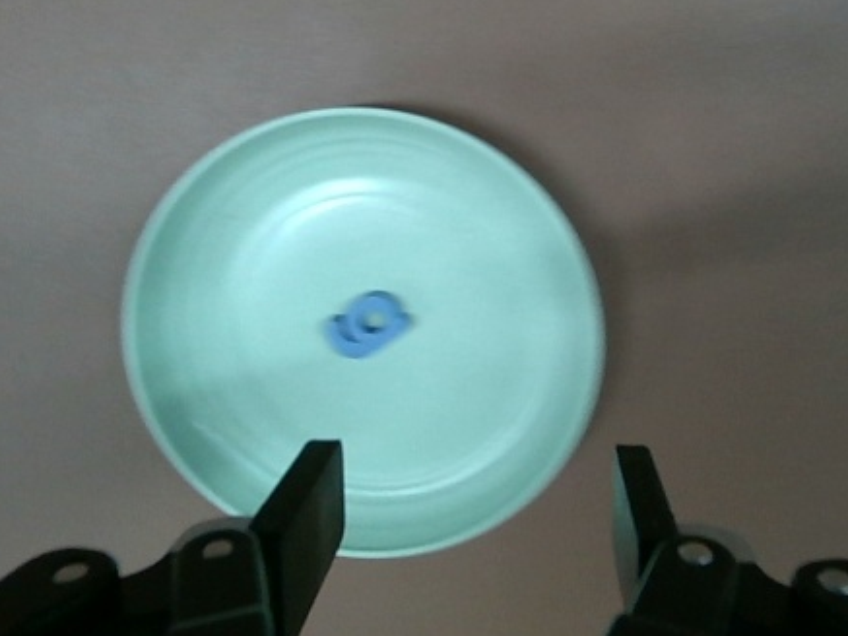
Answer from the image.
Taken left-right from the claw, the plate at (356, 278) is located 6.4 cm left.
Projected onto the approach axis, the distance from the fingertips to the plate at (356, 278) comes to 17.2 cm.
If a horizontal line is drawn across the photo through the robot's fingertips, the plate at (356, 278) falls above it.
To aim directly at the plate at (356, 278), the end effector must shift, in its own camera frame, up.
